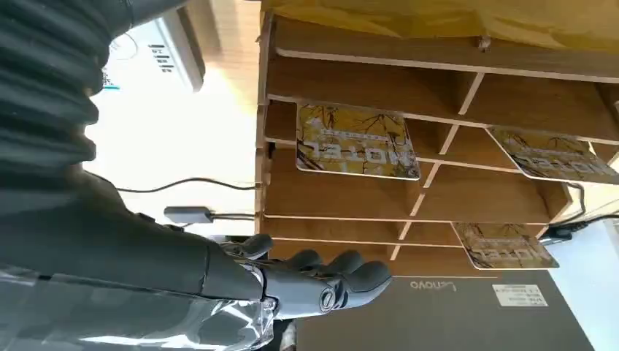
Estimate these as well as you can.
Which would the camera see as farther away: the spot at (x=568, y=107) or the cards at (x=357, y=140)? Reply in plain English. Between the spot at (x=568, y=107) and the cards at (x=357, y=140), the more distant from the lens is the spot at (x=568, y=107).
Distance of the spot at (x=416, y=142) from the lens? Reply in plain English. The spot at (x=416, y=142) is at a depth of 17.9 cm.
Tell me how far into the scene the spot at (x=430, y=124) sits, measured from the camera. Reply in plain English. The spot at (x=430, y=124) appears at a camera distance of 18.6 cm.
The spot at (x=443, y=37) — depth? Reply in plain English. The spot at (x=443, y=37) sits 14.7 cm from the camera.
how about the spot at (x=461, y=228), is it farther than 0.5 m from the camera Nope.
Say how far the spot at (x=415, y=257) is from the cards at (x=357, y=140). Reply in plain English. In the real scene, the spot at (x=415, y=257) and the cards at (x=357, y=140) are separated by 14.7 cm, point to point.
